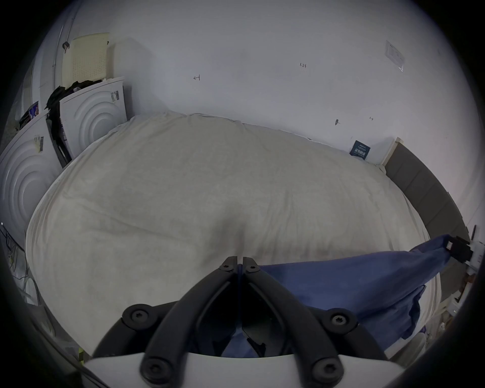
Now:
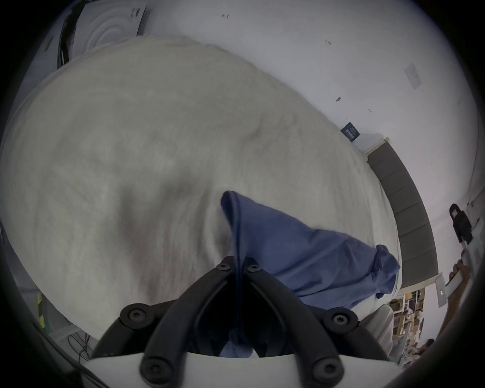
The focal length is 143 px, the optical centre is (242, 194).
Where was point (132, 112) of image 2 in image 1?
[126, 265]
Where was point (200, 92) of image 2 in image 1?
[176, 221]
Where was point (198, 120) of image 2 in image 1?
[176, 265]
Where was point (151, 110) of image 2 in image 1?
[139, 261]
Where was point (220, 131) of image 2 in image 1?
[196, 273]
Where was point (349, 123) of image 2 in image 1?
[356, 142]
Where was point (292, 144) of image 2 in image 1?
[278, 247]
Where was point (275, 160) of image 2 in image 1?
hidden
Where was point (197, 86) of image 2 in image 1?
[172, 209]
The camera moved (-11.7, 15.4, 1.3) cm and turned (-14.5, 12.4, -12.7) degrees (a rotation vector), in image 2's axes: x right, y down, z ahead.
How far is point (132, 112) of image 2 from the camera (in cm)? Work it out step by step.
Same point in image 1: (126, 265)
Lens distortion: too large to triangulate
Depth by eye ~ 14.6 cm
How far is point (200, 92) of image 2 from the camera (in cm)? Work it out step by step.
Same point in image 1: (176, 221)
Lens distortion: too large to triangulate
Depth by eye ~ 23.2 cm
